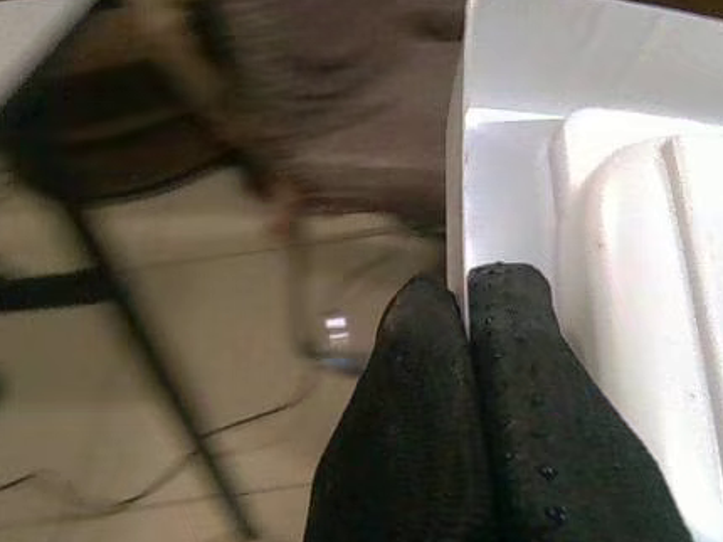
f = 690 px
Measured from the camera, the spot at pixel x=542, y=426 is 6.3 centimetres away.
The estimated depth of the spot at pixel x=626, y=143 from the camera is 13.1 centimetres.
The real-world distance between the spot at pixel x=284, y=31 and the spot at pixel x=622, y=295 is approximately 80.0 centimetres.
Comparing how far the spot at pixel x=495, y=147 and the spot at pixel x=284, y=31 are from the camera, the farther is the spot at pixel x=284, y=31.
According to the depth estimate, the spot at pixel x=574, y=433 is 6.2 centimetres from the camera.
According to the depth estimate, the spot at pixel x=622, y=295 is 10.0 centimetres from the camera.
